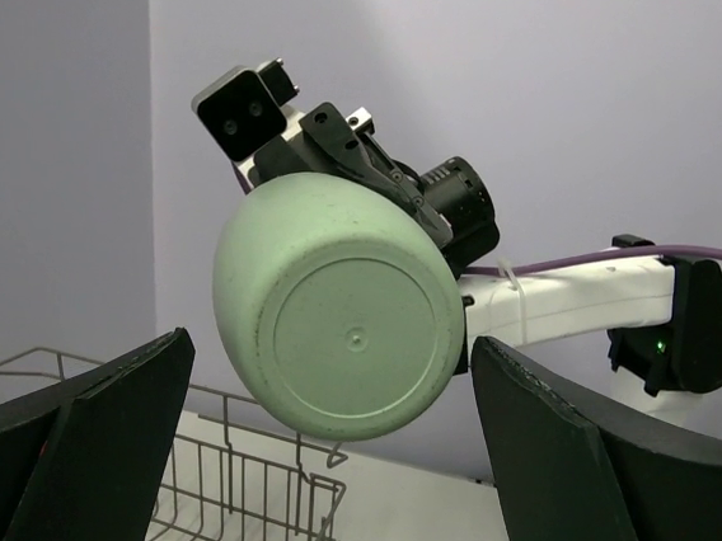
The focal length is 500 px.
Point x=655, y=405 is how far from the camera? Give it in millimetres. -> Roughly 435 millimetres
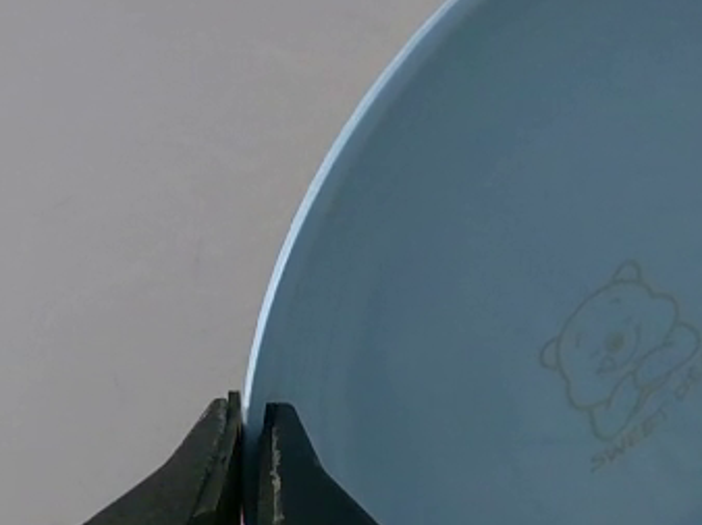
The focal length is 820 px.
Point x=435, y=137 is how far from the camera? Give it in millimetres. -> Roughly 154 millimetres
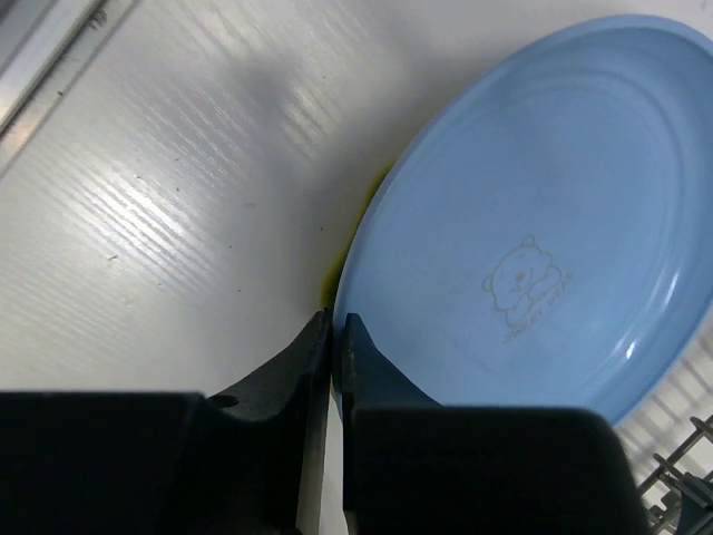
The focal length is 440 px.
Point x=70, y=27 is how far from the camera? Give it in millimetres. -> Roughly 146 millimetres
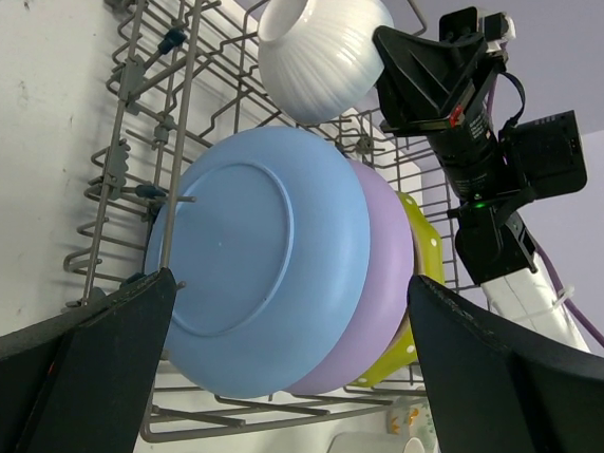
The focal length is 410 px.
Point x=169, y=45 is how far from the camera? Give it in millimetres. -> Roughly 309 millimetres
